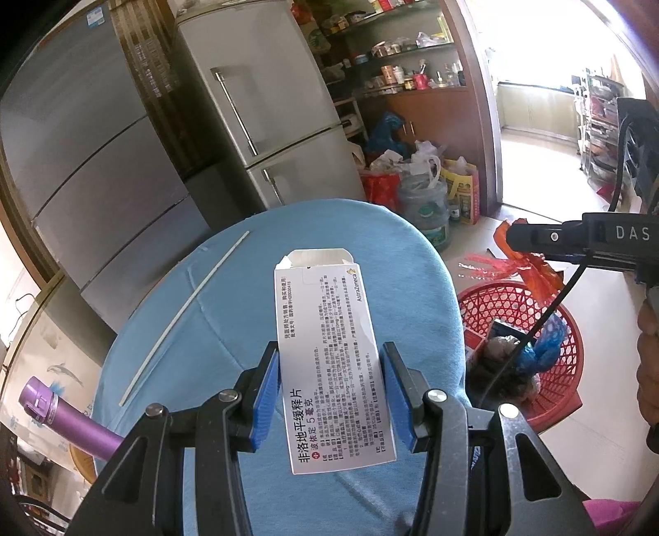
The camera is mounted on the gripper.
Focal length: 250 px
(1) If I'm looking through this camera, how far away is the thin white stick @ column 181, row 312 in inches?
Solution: It's 19.9 in away.
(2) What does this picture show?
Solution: A two-jawed gripper reaches toward a white printed box on a blue-covered round table, with a white stick nearby and a fridge, shelves and a red basket around the room.
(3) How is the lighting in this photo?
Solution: The room is well lit, but the area beyond the doorway at the upper right is so bright that it looks washed out.
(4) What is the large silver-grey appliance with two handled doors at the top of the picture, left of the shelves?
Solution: A refrigerator
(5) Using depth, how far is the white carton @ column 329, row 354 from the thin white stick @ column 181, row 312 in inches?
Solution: 20.5 in
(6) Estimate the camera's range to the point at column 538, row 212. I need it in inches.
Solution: Roughly 45.7 in from the viewpoint.
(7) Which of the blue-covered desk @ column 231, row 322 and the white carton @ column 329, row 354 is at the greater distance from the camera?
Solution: the blue-covered desk
